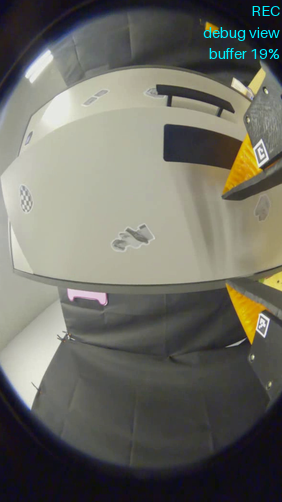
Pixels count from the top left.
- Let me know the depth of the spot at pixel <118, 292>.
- 29.2 centimeters
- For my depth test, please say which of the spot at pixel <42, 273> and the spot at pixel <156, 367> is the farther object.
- the spot at pixel <156, 367>
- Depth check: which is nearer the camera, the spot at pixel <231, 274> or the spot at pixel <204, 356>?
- the spot at pixel <231, 274>
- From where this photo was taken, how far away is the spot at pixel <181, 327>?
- 81.4 centimeters
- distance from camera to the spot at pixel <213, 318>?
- 79.0 centimeters
